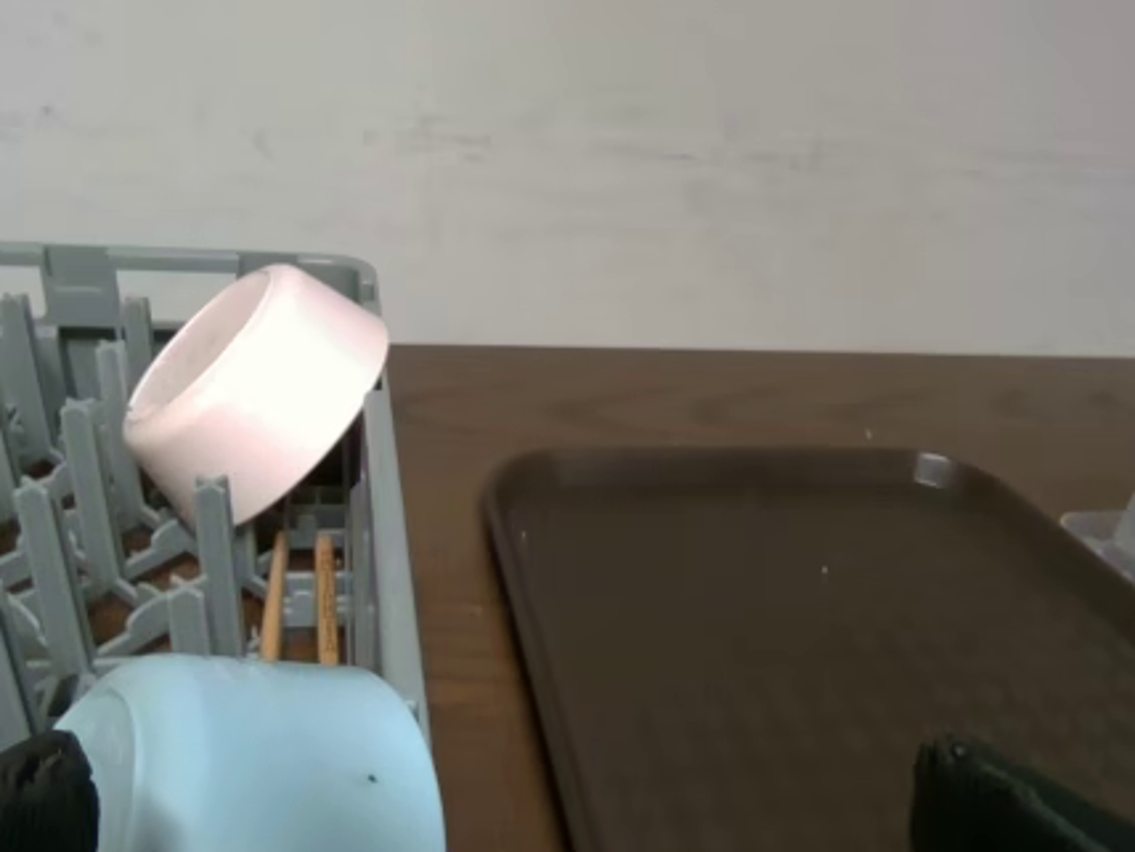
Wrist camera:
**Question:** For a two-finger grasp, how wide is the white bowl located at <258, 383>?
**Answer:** 10.2cm

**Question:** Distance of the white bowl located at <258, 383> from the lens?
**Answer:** 31.3cm

